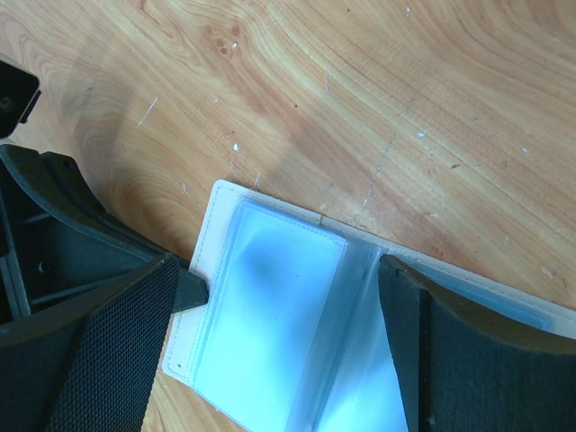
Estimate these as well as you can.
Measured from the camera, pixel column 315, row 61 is 16.9 cm away.
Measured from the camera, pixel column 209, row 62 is 20.1 cm away.
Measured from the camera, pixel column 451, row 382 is 8.1 cm away.
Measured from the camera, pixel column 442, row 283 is 14.1 cm away.
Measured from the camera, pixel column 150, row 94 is 22.5 cm away.
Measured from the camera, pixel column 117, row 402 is 9.9 cm away.
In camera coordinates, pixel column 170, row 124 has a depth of 21.6 cm.
